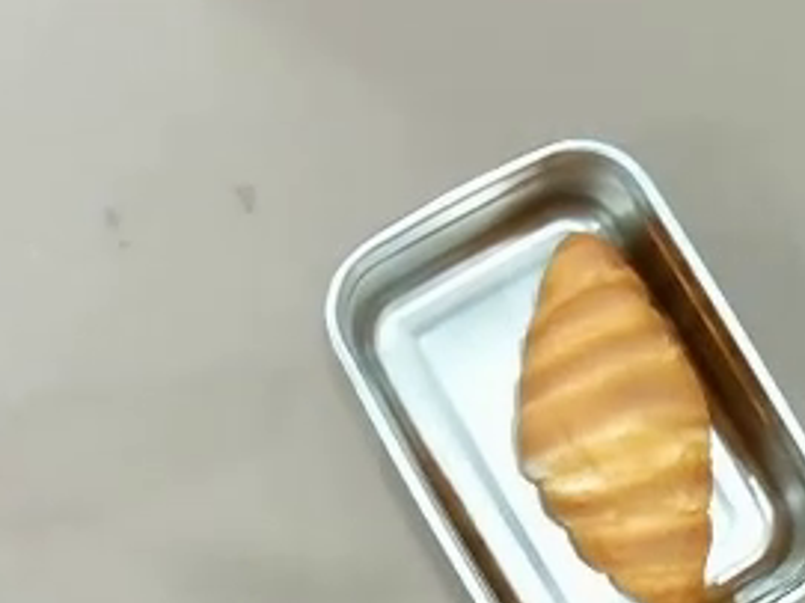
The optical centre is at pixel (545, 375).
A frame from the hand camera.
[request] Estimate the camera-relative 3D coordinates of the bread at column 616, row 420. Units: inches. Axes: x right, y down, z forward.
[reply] 0.9, 0.8, 14.8
